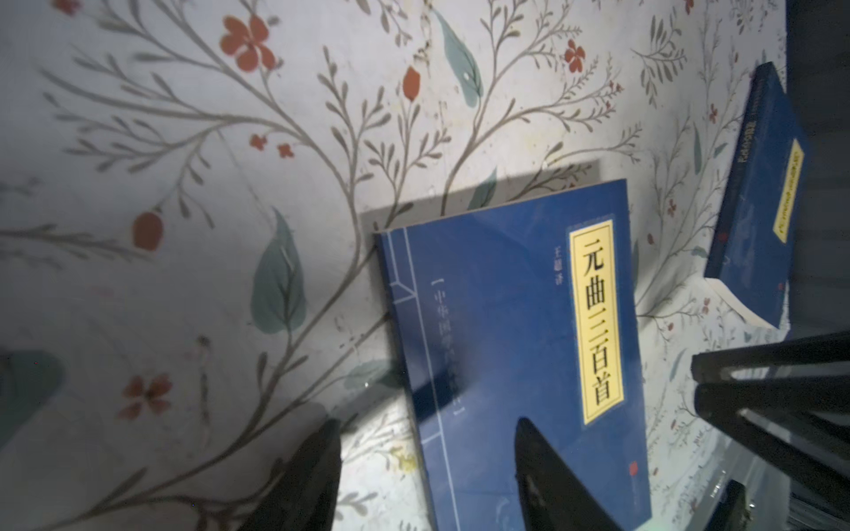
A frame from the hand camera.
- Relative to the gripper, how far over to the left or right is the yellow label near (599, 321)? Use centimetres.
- Right 8.0 centimetres
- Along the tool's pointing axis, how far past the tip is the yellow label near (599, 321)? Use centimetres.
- 4.9 centimetres
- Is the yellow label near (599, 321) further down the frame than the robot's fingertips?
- No
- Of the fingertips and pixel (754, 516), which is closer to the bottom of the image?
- Pixel (754, 516)
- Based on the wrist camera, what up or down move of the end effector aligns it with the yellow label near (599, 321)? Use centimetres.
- Up 0.4 centimetres
